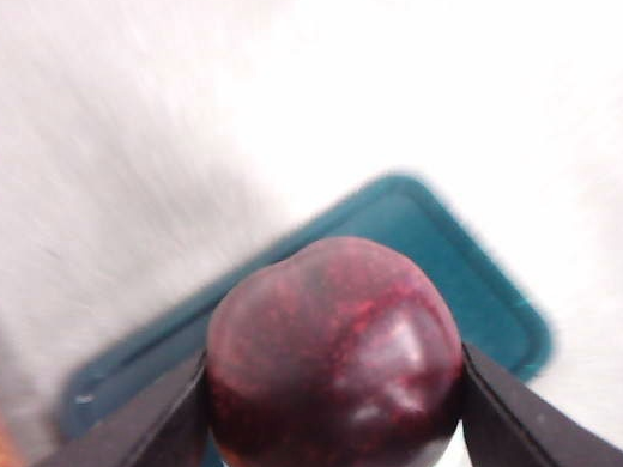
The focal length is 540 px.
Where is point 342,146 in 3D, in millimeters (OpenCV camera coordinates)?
(22, -62, 385)

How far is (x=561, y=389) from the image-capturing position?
330 millimetres

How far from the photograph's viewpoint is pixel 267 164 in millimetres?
375

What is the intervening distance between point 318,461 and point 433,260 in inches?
10.71

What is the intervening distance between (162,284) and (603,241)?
29.7 centimetres

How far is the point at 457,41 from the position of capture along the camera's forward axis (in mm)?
430

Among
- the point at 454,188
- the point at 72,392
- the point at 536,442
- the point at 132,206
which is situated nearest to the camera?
the point at 536,442

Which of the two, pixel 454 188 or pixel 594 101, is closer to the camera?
pixel 454 188

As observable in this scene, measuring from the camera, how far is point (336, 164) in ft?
1.244

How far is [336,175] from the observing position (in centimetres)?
37.6

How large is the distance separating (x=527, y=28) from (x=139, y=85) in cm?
31.0

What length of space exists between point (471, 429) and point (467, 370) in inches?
0.45

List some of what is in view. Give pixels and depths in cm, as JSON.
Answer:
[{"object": "plum", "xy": [336, 370], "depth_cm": 9.4}]

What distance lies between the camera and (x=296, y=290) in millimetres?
104

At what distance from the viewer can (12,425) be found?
0.295m

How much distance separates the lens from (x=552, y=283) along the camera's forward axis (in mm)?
357

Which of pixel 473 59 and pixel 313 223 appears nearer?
pixel 313 223

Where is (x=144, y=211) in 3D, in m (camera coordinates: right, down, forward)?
(-0.106, -0.014, 0.354)
